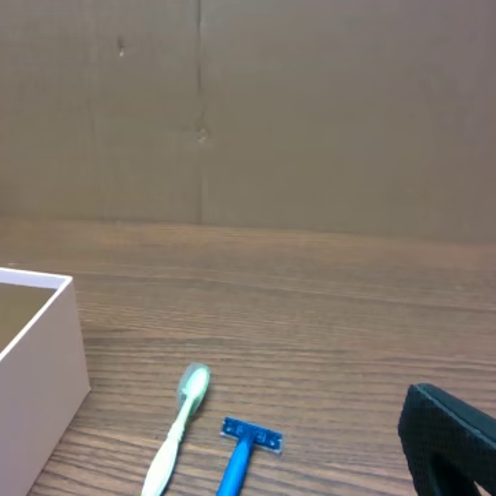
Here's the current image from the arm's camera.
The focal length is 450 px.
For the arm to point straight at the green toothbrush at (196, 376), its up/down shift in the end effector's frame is 15.8 cm down.
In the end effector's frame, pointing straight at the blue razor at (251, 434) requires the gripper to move down.
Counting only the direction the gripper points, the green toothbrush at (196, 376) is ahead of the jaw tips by 19.4 cm.
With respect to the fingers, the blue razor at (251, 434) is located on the right.
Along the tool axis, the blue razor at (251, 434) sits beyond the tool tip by 14.8 cm.
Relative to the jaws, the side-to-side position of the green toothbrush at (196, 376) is 1.0 cm to the right.
